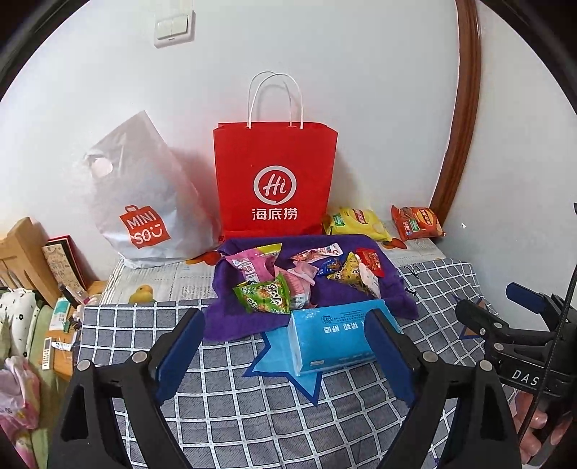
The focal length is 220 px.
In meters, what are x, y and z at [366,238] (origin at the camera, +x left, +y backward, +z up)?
(-0.196, -0.506, 0.029)

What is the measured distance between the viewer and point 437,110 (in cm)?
43.6

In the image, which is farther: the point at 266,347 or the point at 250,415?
the point at 266,347

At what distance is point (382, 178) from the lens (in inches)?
22.31

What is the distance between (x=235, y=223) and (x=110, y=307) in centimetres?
31.5

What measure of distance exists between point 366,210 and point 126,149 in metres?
0.589

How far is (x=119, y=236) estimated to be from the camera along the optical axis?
14.54 inches

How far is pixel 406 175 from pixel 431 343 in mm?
483

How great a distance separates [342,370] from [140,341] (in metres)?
0.327

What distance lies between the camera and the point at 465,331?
31.8 centimetres

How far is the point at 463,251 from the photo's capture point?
1.830 ft

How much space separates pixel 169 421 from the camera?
199mm

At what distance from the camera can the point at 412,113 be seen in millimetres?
442

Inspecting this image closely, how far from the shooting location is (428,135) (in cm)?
49.0

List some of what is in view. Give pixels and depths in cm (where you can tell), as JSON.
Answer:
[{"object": "light switch", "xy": [176, 27]}, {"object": "white plastic shopping bag", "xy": [148, 201], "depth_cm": 33.4}, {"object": "green triangular packet", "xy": [265, 297], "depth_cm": 30.9}, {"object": "red paper bag", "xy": [275, 180], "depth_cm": 41.3}]

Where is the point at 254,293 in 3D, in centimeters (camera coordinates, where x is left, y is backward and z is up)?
(4.4, -31.1, -6.0)

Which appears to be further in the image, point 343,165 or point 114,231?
point 343,165

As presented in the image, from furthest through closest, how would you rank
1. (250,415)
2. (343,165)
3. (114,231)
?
1. (343,165)
2. (114,231)
3. (250,415)
